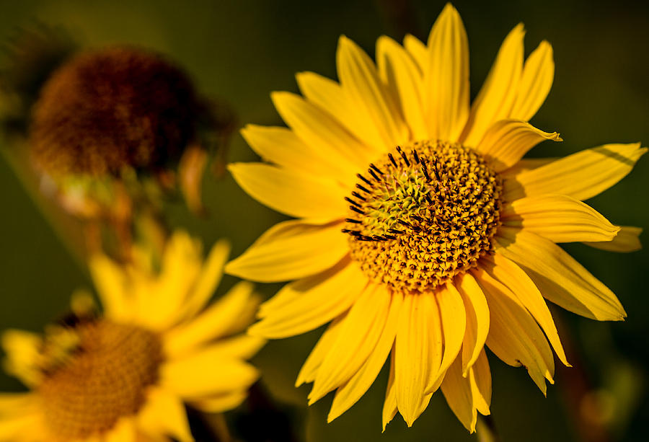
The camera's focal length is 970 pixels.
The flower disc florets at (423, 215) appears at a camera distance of 14.4 cm.
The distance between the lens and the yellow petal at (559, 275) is 13.5 cm.
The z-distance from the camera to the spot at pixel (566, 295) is 13.5 cm.
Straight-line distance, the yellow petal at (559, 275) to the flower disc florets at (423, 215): 2.2 cm.
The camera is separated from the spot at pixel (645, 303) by 19.2 cm.
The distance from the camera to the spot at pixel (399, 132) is 15.5 cm.
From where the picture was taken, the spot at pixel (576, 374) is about 18.4 cm away.
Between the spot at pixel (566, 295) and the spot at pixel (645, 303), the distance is 6.4 cm.
